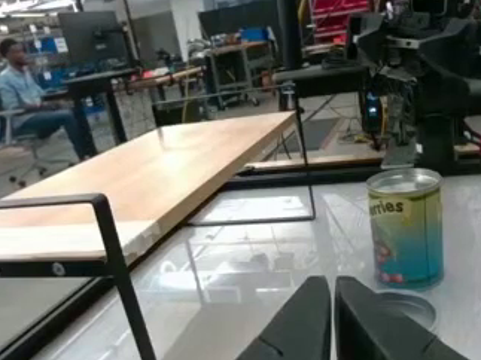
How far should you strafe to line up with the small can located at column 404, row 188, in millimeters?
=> 90 right
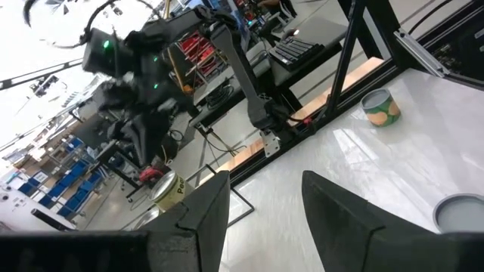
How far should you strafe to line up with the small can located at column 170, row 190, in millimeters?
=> 136 left
